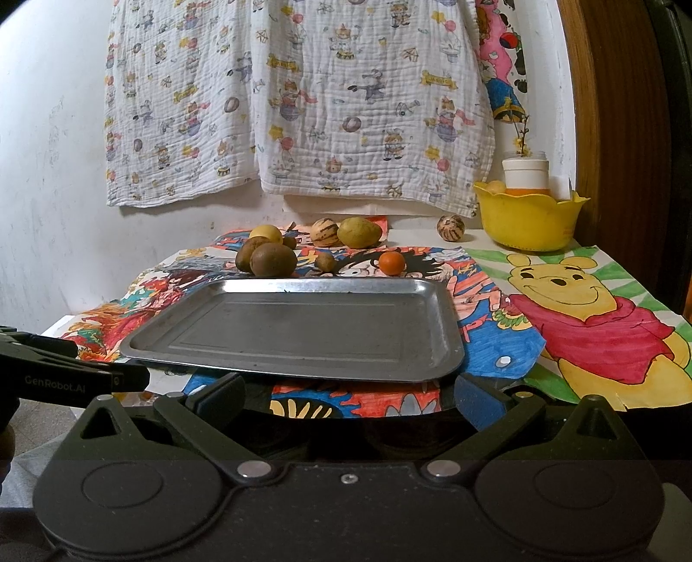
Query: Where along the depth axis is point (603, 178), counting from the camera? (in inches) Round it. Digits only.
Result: 16
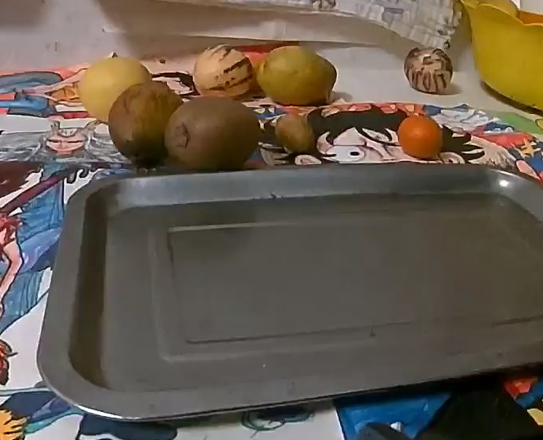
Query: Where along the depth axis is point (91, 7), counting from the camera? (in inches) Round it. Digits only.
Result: 23
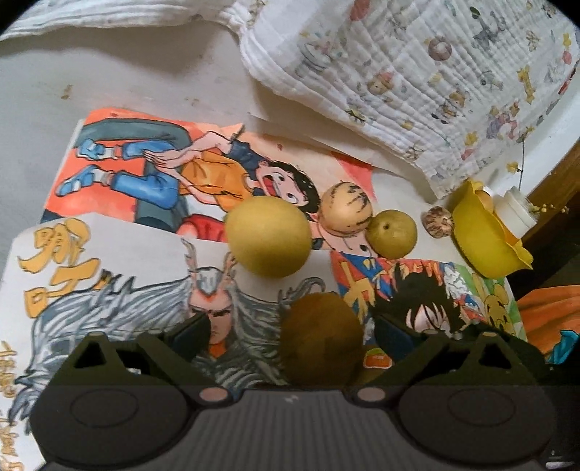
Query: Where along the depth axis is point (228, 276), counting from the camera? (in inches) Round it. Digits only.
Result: 7
